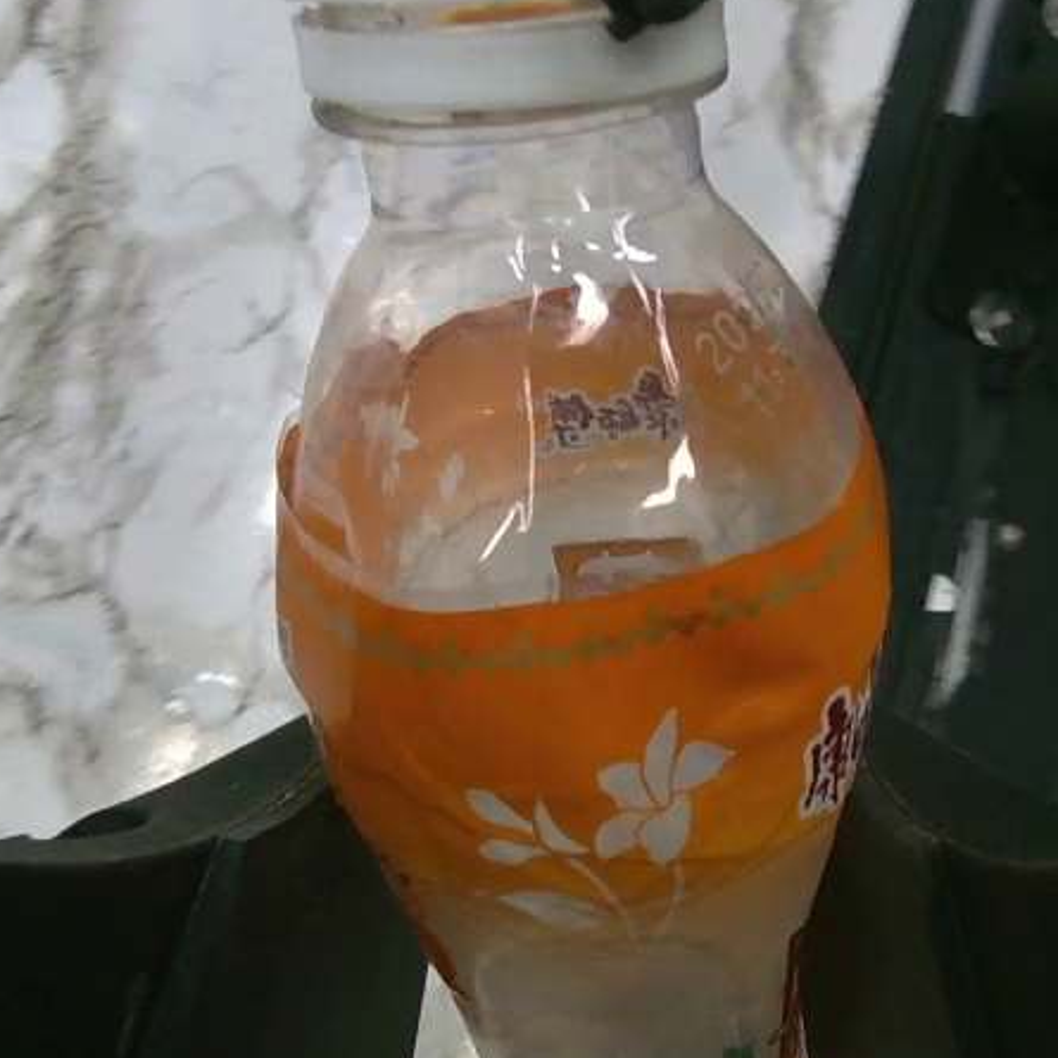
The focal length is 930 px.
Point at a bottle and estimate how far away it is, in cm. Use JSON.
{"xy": [586, 540], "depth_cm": 7.0}
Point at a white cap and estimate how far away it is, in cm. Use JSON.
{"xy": [412, 63], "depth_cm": 6.6}
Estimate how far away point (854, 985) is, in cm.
8.6
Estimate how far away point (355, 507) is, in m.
0.08
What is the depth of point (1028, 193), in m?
0.43
